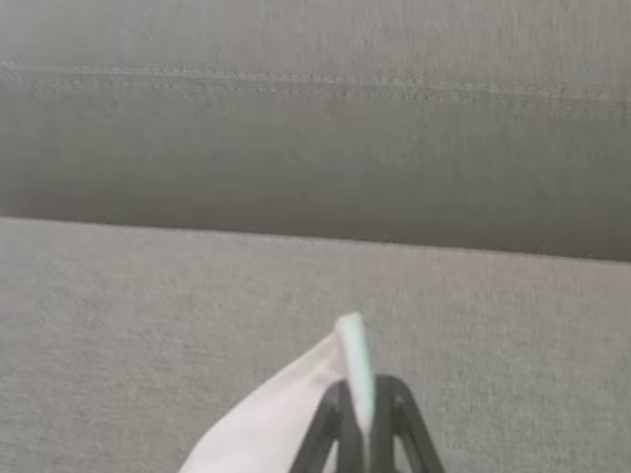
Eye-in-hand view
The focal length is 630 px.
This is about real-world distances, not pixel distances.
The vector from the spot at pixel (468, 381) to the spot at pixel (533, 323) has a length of 0.037 m.
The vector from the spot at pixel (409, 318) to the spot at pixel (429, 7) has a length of 0.226 m.
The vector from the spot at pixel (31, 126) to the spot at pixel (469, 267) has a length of 0.326 m.
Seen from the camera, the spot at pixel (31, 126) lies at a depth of 0.448 m.
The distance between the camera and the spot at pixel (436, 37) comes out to 0.383 m.
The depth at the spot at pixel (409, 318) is 0.240 m.
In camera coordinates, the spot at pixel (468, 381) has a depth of 0.217 m.
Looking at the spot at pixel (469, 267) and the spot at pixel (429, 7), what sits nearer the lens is the spot at pixel (469, 267).
